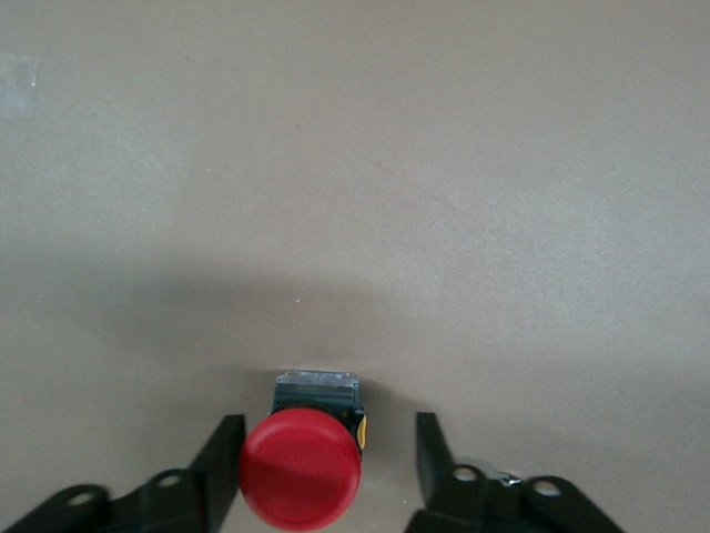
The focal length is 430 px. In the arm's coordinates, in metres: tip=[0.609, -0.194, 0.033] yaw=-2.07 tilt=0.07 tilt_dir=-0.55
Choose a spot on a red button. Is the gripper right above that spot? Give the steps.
Red button: at (300, 466)
Spot straight below the gripper: (331, 434)
Offset right in the picture ≈ -0.008 m
Offset up in the picture ≈ -0.001 m
Picture right, in the arm's axes = (cos(yaw), sin(yaw)) = (cos(-2.07), sin(-2.07)) = (-0.479, -0.878)
Picture up, in the arm's axes = (-sin(yaw), cos(yaw)) = (0.878, -0.479)
Move = offset right * picture right + offset up * picture up = -0.008 * (-0.479, -0.878) + (-0.001) * (0.878, -0.479) = (0.003, 0.008) m
New position = tip + move = (0.609, -0.194) + (0.003, 0.008) = (0.612, -0.186) m
Distance to move = sqrt(0.003^2 + 0.008^2) = 0.009 m
Lined up (within 0.02 m)? 0.009 < 0.02, so yes
